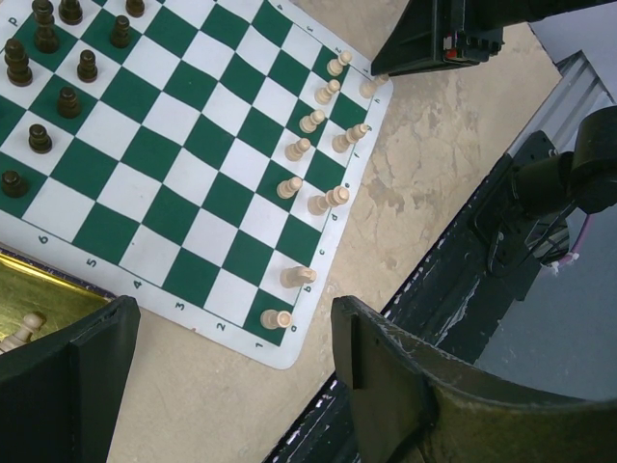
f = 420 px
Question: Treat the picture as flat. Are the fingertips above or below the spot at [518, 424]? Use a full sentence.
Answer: The fingertips appear above the spot at [518, 424] in the picture.

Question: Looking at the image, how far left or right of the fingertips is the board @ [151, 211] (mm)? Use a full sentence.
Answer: Measured sideways from the fingers, the position of the board @ [151, 211] is 78 millimeters to the left.

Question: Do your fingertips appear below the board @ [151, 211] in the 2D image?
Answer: Yes.

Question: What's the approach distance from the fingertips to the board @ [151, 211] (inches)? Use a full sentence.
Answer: The forward offset of the board @ [151, 211] from the gripper's fingertips along the tool axis is 6.0 inches.

